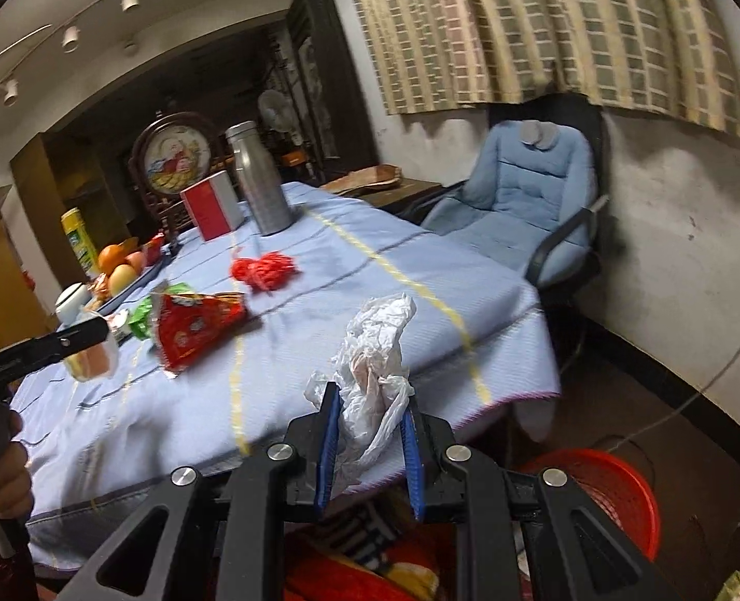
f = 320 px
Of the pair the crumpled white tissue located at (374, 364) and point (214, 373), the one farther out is point (214, 373).
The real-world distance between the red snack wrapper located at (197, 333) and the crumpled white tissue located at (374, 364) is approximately 232 millimeters.
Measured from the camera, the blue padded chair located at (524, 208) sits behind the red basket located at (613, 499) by 659 millimeters.
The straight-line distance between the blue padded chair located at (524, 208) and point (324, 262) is 801 millimeters.
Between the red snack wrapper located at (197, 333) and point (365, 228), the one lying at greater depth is point (365, 228).
